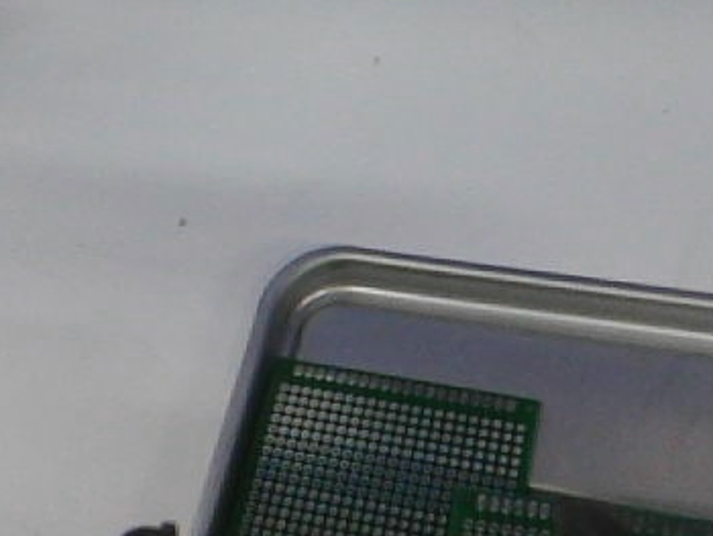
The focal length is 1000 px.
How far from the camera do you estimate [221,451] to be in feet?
0.703

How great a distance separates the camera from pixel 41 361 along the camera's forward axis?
0.240 metres

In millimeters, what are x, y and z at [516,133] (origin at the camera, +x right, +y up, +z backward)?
(41, 34, -258)

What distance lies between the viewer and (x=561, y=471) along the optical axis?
0.687ft

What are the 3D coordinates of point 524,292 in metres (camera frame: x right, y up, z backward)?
(0.038, -0.006, -0.227)

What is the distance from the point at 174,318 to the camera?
0.242 m

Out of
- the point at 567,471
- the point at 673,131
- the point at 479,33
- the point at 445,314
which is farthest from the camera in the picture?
the point at 479,33

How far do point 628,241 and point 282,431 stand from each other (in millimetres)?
93

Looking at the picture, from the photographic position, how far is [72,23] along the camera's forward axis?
0.296 m

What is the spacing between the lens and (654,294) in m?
0.220

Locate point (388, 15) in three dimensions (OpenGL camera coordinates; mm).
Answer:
(9, 70, -283)

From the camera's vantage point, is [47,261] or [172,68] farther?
[172,68]

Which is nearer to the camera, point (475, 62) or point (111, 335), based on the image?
point (111, 335)

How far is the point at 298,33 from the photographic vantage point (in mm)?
284

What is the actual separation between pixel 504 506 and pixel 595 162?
92 millimetres

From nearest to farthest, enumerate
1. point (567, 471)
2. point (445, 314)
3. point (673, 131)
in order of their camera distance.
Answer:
point (567, 471)
point (445, 314)
point (673, 131)

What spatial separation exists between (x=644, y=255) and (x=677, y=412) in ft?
0.133

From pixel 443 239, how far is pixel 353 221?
0.023 m

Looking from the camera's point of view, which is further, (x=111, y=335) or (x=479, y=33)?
(x=479, y=33)

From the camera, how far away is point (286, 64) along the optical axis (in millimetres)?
279

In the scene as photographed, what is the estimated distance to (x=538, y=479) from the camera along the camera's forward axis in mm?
209

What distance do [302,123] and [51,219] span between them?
2.75 inches

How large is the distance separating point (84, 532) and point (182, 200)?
88 millimetres
